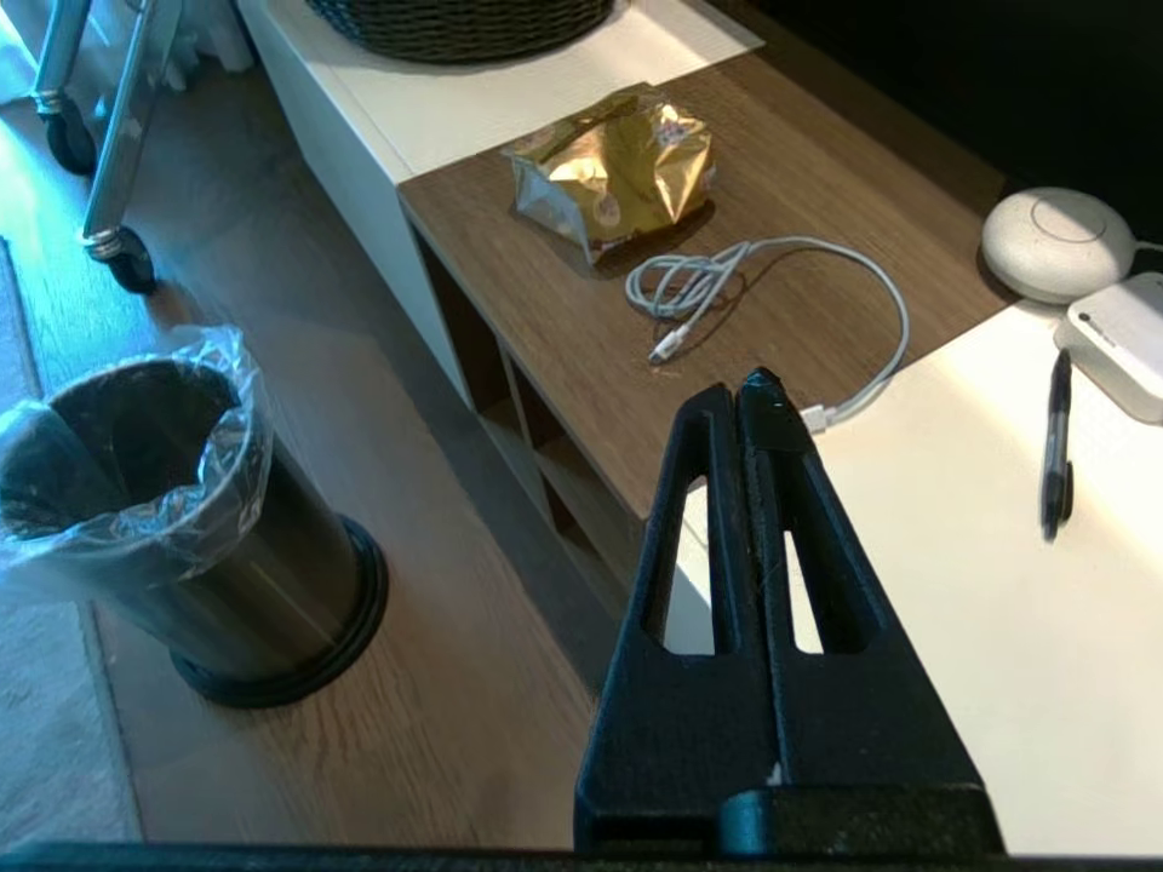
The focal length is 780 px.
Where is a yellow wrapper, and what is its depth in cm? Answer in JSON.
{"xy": [613, 167], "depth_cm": 54.7}
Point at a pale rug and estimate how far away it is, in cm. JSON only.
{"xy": [10, 770], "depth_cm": 75.9}
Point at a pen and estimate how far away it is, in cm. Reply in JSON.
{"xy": [1054, 468], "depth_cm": 46.0}
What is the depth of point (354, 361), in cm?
107.1
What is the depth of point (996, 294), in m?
0.554
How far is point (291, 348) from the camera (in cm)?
108.4
